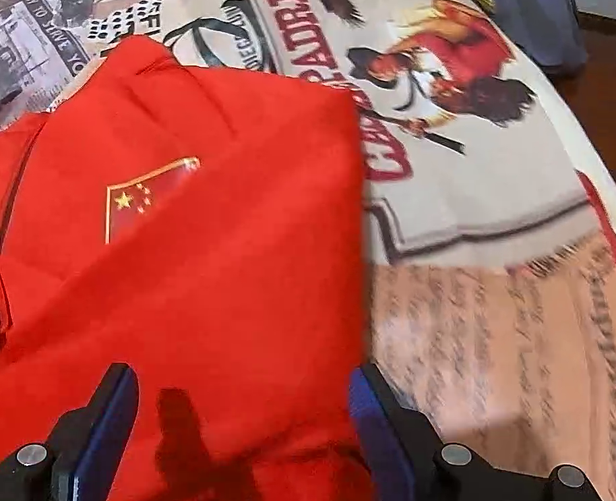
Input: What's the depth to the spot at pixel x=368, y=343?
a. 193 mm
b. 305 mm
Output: a. 193 mm
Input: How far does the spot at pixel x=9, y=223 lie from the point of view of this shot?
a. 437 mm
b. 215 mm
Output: b. 215 mm
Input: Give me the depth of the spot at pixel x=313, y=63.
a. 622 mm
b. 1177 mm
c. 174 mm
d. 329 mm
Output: d. 329 mm
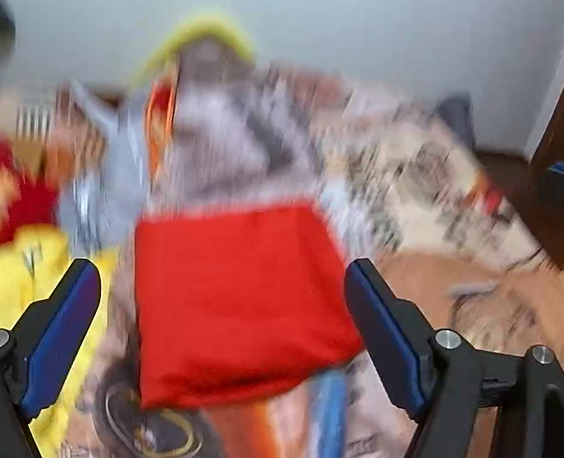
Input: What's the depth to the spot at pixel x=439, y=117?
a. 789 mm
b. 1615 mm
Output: b. 1615 mm
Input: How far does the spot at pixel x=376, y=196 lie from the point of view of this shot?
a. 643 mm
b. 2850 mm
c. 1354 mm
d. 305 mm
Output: a. 643 mm
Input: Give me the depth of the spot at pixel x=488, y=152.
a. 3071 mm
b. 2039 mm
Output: b. 2039 mm
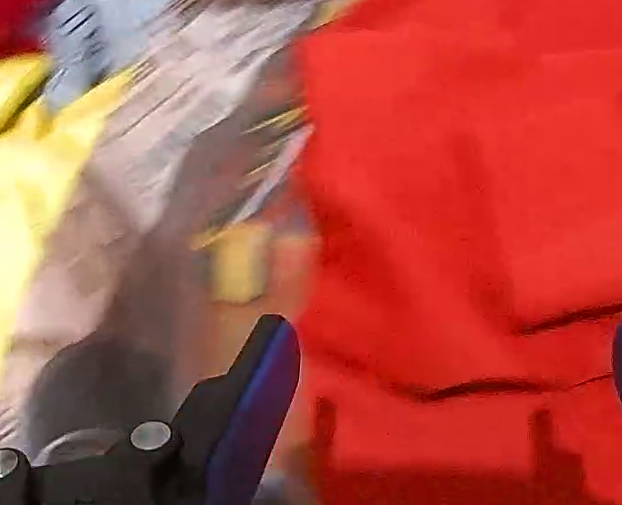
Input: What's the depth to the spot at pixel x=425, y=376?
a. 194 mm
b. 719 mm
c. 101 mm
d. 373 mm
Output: a. 194 mm
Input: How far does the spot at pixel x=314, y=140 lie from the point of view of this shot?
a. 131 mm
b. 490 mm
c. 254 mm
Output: c. 254 mm
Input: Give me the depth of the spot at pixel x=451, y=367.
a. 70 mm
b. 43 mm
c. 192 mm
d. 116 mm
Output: c. 192 mm
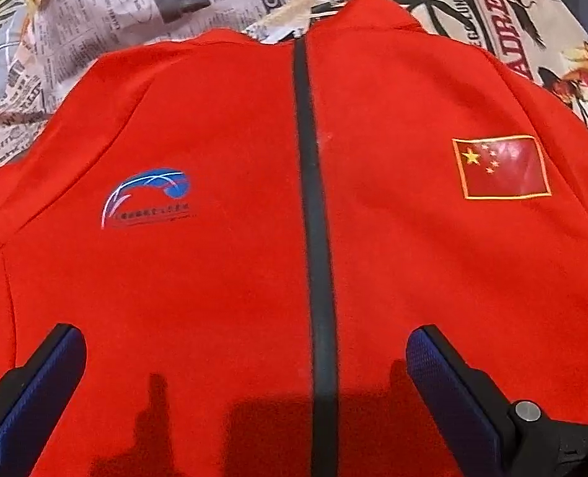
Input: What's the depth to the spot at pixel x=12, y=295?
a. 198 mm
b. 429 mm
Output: a. 198 mm
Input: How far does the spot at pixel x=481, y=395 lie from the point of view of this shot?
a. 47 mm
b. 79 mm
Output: b. 79 mm
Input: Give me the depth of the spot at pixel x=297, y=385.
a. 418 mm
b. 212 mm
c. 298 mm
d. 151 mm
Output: d. 151 mm
